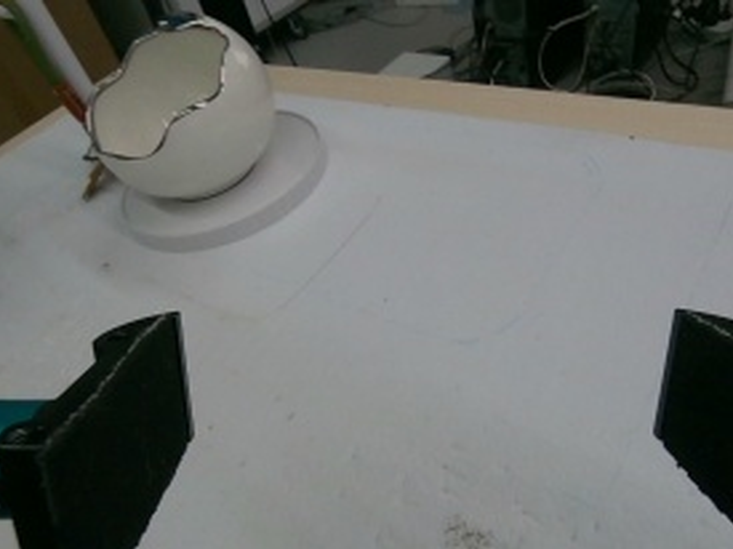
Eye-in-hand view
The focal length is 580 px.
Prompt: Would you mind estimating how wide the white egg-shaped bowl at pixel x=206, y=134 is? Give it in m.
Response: 0.125 m

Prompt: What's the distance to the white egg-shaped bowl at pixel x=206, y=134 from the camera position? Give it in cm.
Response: 37.4 cm

